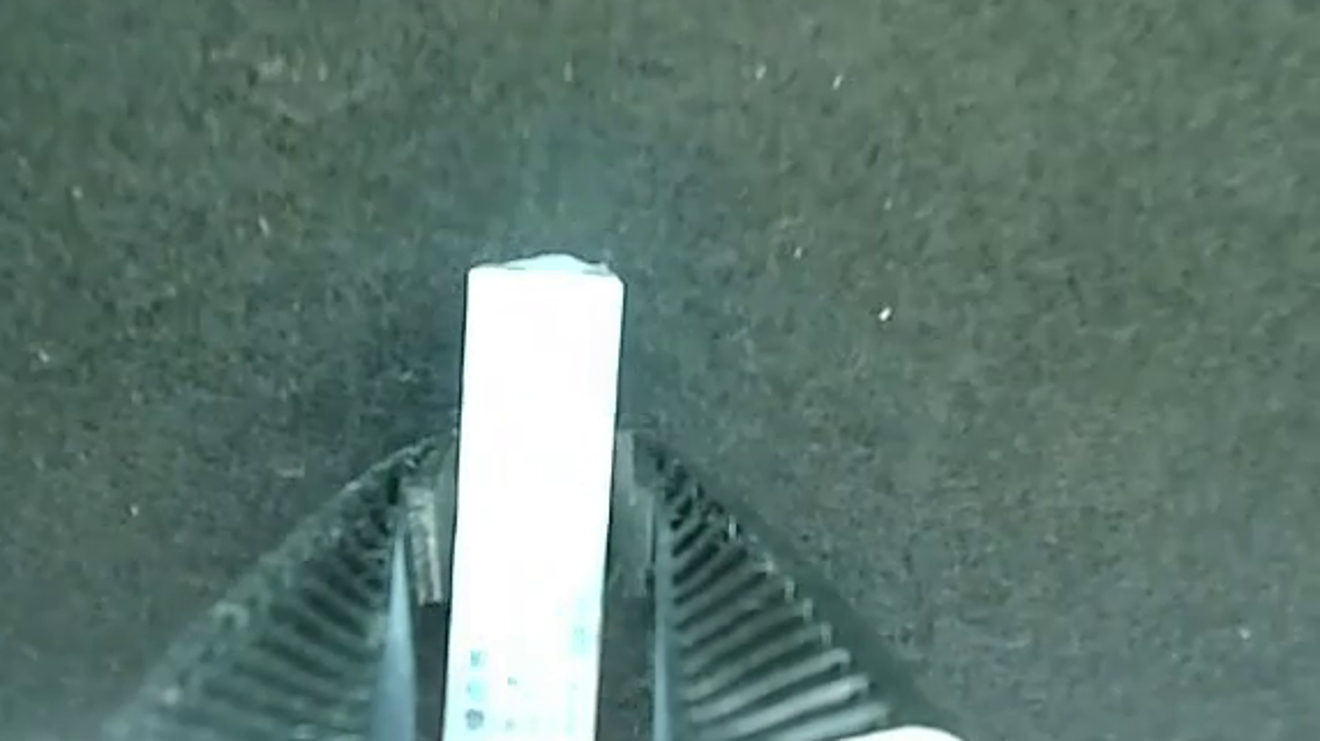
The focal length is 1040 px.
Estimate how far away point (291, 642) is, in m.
0.094
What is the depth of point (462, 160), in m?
0.126
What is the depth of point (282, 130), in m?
0.125
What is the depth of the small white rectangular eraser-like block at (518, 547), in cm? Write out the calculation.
Real span ~ 1.7 cm
Edge pixels: (453, 543), (605, 553)
Apparent span = sqrt((605 - 453)**2 + (553 - 543)**2) = 152 px
Depth = focal length * real span / apparent span = 1040 * 1.7 / 152 = 11.6 cm
